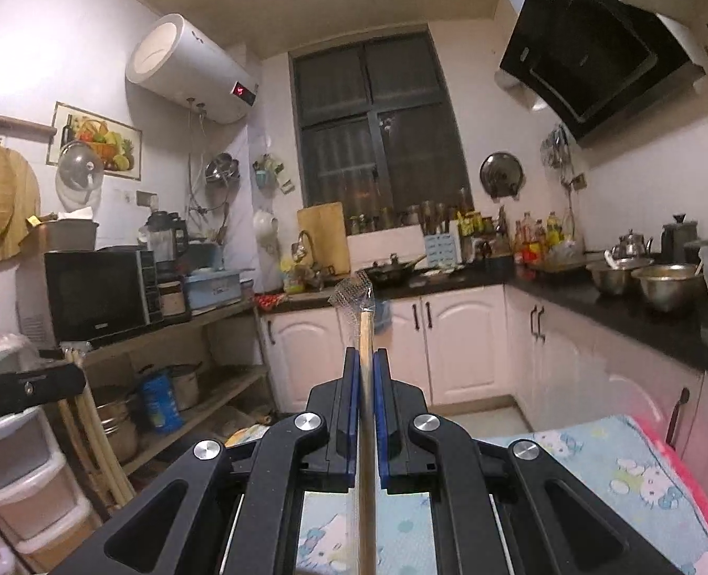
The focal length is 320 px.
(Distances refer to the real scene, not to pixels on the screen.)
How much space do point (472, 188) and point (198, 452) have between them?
214.9 centimetres

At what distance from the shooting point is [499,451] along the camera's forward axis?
7.1 cm

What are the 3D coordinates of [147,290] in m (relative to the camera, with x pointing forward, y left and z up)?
(0.974, 0.730, -0.014)

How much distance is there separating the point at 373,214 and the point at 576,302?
165.8 centimetres

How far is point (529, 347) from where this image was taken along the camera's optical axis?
1143 mm

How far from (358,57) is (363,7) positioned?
0.476 m

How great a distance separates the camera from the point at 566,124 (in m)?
1.156

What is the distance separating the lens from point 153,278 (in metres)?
1.004

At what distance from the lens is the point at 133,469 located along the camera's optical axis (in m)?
0.688

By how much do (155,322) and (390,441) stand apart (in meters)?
1.169

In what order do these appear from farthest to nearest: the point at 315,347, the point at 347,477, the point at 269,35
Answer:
1. the point at 269,35
2. the point at 315,347
3. the point at 347,477

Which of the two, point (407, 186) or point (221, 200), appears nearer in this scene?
point (221, 200)

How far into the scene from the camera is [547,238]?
1580 mm

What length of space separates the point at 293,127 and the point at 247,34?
0.884 m

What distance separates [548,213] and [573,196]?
0.317m

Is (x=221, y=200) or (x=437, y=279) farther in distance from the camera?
(x=221, y=200)

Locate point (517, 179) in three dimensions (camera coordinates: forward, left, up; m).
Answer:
(1.805, -1.047, 0.695)

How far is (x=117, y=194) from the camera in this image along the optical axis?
3.851ft

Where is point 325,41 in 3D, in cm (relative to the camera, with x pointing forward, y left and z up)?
(205.5, 25.4, 198.9)

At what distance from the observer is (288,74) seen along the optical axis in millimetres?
2116

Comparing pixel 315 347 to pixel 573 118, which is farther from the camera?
pixel 315 347

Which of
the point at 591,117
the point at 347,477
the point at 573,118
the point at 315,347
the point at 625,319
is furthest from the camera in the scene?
the point at 315,347

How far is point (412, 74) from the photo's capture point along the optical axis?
2022mm
